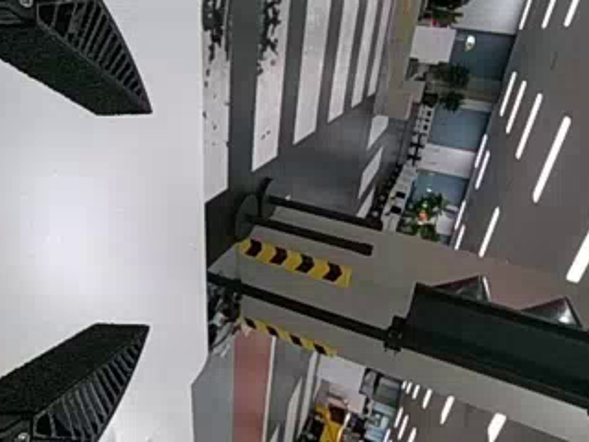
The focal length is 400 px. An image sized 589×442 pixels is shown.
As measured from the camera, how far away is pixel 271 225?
2609 millimetres

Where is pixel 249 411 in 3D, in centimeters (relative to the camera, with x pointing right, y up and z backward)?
(-46.7, -197.7, -412.6)

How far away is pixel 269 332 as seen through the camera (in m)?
2.989

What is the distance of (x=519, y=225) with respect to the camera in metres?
6.378

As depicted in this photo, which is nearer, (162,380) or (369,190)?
(162,380)

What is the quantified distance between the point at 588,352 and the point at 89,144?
181.0 cm

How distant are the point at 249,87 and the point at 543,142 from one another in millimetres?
5849

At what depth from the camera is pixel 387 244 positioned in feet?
9.966

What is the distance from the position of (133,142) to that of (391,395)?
45.339 feet

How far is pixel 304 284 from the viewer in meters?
2.756

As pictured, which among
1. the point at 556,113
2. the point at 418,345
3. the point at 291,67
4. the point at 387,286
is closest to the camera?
the point at 418,345

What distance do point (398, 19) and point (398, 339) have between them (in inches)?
232.63

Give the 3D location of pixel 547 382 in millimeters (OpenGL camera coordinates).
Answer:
(982, -627, -1542)

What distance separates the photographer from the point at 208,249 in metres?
2.391

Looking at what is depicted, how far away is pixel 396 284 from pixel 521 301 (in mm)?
797

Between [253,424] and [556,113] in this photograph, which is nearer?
[253,424]

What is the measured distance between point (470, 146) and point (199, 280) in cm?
1507.7

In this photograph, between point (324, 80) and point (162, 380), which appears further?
point (324, 80)

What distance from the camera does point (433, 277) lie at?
106.22 inches

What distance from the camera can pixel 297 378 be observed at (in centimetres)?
642.7

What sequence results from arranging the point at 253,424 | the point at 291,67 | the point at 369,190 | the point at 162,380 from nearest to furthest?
the point at 162,380 < the point at 291,67 < the point at 253,424 < the point at 369,190

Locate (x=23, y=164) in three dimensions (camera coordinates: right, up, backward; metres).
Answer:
(-0.257, 0.053, -0.373)

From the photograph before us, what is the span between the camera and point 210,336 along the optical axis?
8.579 ft
